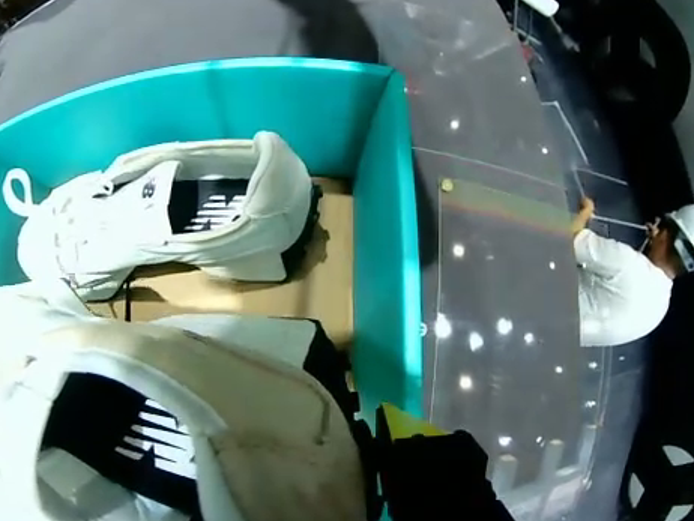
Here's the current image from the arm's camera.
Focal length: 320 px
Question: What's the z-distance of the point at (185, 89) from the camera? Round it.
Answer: I'd say 16 centimetres.

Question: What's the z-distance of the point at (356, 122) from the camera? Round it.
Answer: I'd say 21 centimetres.

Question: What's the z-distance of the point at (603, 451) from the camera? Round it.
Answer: I'd say 111 centimetres.

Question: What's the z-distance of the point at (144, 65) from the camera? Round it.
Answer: I'd say 30 centimetres.

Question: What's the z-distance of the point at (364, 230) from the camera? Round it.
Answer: I'd say 24 centimetres.

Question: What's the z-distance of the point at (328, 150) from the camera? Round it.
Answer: I'd say 25 centimetres.

